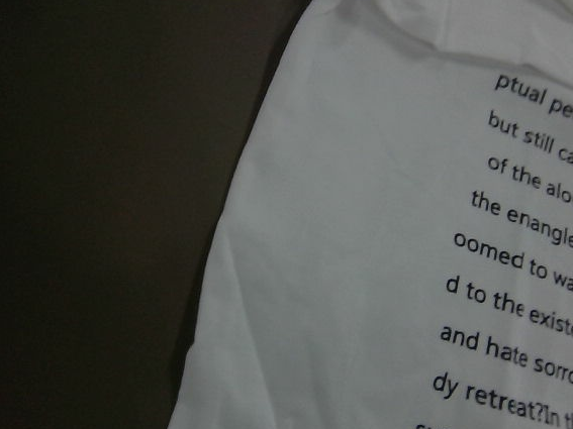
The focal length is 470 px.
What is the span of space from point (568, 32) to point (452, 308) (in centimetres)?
17.5

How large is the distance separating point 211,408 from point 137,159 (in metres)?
0.101

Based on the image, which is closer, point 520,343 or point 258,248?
point 258,248

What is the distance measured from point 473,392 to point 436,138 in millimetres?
120

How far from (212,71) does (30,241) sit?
0.324 feet

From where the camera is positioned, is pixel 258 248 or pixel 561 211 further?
pixel 561 211

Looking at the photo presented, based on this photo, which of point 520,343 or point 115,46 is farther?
point 520,343

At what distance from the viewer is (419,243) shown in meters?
0.217

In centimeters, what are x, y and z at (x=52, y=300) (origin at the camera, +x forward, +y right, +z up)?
(17.1, -8.5, -3.1)

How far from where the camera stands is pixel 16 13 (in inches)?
7.13

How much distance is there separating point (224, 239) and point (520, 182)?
15.4cm

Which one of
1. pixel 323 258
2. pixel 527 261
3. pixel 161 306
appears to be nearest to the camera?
pixel 161 306

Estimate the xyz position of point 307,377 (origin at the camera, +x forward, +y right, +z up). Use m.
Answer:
(0.193, 0.009, -0.067)

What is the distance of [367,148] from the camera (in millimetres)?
219

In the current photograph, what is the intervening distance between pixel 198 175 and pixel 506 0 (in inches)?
7.71

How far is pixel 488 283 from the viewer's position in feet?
0.731

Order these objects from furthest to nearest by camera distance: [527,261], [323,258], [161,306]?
1. [527,261]
2. [323,258]
3. [161,306]

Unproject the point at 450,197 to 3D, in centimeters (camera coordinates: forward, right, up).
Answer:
(22.6, 7.9, 0.8)

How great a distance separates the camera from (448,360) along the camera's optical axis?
0.211 metres

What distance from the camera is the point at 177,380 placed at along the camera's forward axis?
0.180 m

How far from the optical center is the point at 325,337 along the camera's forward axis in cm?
19.8

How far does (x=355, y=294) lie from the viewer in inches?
8.06

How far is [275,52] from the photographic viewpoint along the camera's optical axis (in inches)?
8.31
